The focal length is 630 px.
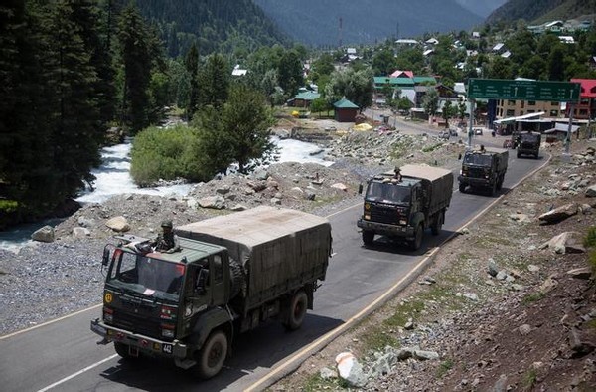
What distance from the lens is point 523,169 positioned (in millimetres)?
54031

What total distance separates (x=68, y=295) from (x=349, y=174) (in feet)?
89.3

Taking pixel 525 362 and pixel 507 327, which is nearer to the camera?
pixel 525 362

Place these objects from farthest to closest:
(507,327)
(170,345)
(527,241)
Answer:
(527,241)
(507,327)
(170,345)

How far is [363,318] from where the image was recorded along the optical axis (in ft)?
56.0

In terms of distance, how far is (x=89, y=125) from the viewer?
4153 centimetres

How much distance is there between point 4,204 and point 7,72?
6672 millimetres

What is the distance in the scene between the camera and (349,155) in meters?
67.9

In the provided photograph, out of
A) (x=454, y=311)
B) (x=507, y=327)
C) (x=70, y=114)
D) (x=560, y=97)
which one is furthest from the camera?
(x=560, y=97)

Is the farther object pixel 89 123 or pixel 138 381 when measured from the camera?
pixel 89 123

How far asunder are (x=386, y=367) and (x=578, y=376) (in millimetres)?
4631

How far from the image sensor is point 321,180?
127 ft

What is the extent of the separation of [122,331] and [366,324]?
23.0 feet

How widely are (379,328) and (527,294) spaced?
502cm

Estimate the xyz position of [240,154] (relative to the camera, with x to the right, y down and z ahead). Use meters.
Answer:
(-3.90, -2.81, 42.84)

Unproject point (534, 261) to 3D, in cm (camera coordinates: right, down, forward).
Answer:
(907, 249, 2402)

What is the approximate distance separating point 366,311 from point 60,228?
13.4m

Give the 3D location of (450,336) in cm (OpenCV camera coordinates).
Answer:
(392, 362, 1614)

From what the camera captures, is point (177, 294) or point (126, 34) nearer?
point (177, 294)

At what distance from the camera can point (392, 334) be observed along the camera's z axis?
1644 centimetres

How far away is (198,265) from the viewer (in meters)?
12.0

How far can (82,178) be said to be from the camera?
141 ft

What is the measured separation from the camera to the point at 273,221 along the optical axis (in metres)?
15.5
